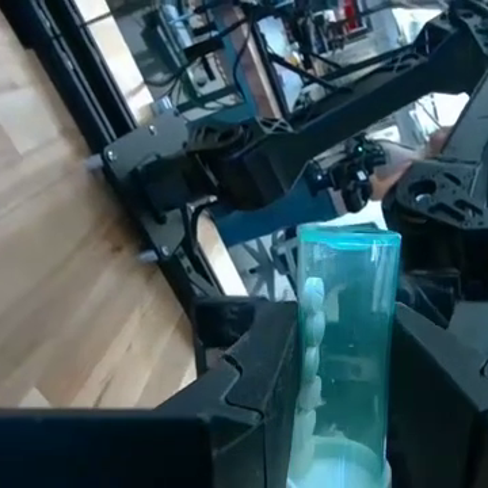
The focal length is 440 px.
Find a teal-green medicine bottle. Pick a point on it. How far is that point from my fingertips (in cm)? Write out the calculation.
Where the fingertips would meet: pixel (348, 324), depth ≈ 11.0 cm
Teal-green medicine bottle: pixel (349, 255), depth ≈ 8.8 cm
Forward = object depth - fingertip depth = 8.8 - 11.0 = -2.2 cm
Right of the fingertips ≈ -0.2 cm
Down from the fingertips ≈ -1.7 cm
Total distance = √(forward² + right² + down²) = √((-2.2)² + (-0.2)² + (-1.7)²) = 2.8 cm
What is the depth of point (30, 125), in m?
0.354
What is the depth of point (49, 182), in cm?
35.6
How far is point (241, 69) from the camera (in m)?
1.336
